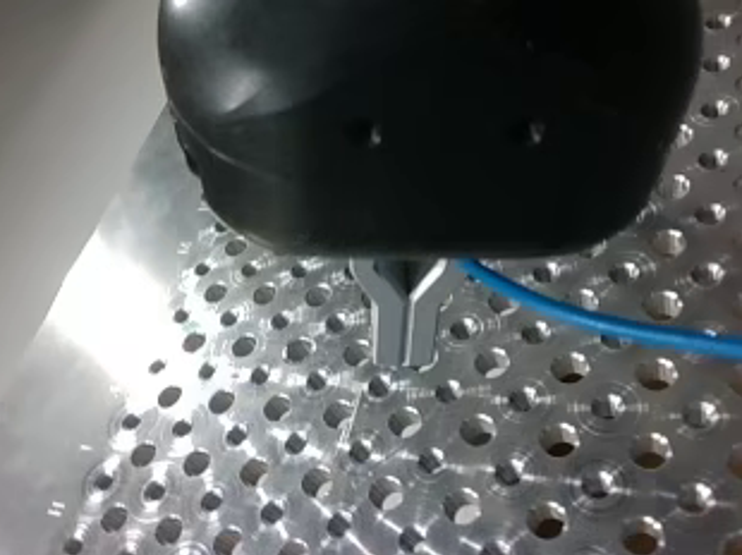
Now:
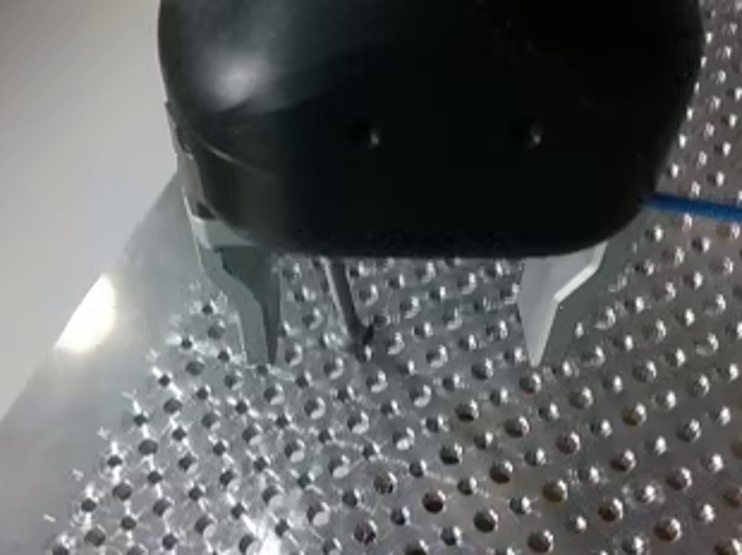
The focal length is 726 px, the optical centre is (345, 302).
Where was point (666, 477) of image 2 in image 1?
out of view
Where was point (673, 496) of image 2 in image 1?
out of view
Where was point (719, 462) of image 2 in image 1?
out of view
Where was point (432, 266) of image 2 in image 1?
hidden
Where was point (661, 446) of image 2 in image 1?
out of view
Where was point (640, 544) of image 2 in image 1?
out of view
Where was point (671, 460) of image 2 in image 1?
out of view
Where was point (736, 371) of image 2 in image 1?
out of view
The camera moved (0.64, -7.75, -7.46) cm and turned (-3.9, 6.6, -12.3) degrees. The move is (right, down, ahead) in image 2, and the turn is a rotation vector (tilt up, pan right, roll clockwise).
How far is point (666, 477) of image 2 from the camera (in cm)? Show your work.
Same point in image 1: out of view, so can't triangulate
Depth by eye ≈ 27.0 cm
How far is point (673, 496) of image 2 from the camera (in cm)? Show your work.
Same point in image 1: out of view, so can't triangulate
Depth by eye ≈ 26.6 cm
